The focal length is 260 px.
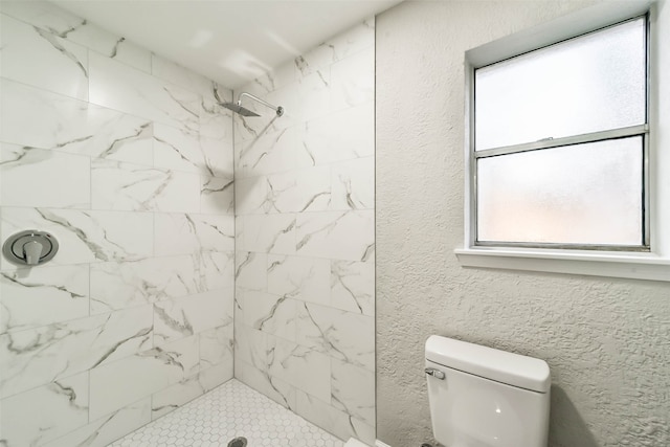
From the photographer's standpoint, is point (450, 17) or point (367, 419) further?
point (367, 419)

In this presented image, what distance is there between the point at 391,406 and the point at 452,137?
129cm

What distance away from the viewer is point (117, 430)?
1.41m

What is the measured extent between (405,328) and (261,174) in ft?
4.36

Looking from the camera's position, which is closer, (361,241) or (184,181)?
(361,241)

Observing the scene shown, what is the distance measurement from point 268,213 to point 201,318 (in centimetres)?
86

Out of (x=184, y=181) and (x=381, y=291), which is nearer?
(x=381, y=291)

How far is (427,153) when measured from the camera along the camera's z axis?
1.17m

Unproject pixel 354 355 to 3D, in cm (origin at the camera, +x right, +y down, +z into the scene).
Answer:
(10, 70, 137)

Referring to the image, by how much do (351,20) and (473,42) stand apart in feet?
2.09

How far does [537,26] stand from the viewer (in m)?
0.95

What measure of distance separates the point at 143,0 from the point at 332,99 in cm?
99

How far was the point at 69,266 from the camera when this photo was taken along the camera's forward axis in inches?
50.3

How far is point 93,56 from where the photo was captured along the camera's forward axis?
1.36m

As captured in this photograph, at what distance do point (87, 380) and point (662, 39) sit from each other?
2.76 metres

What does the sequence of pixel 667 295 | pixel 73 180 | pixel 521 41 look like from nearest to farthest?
1. pixel 667 295
2. pixel 521 41
3. pixel 73 180

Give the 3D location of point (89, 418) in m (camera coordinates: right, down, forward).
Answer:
(-1.25, 0.99, 1.32)

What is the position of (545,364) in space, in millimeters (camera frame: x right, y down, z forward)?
(728, 488, 896)

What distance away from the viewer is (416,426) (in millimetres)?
1194

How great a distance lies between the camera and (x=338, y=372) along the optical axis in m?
1.43

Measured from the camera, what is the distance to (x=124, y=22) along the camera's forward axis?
4.47ft

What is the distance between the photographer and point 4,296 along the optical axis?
3.67 ft

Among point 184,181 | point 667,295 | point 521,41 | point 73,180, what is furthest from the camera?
point 184,181
